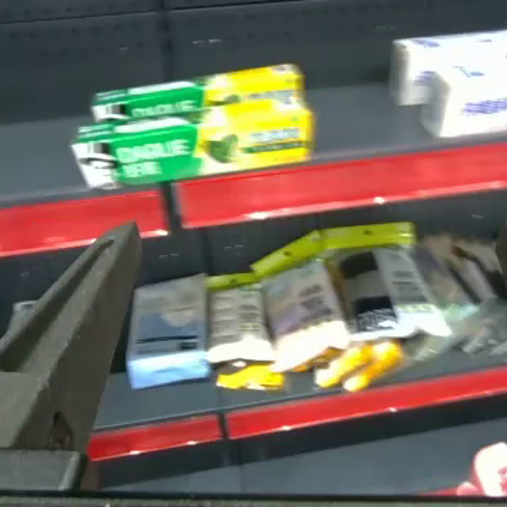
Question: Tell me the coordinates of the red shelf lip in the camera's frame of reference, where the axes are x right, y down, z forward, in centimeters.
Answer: (3.2, -5.4, 40.0)

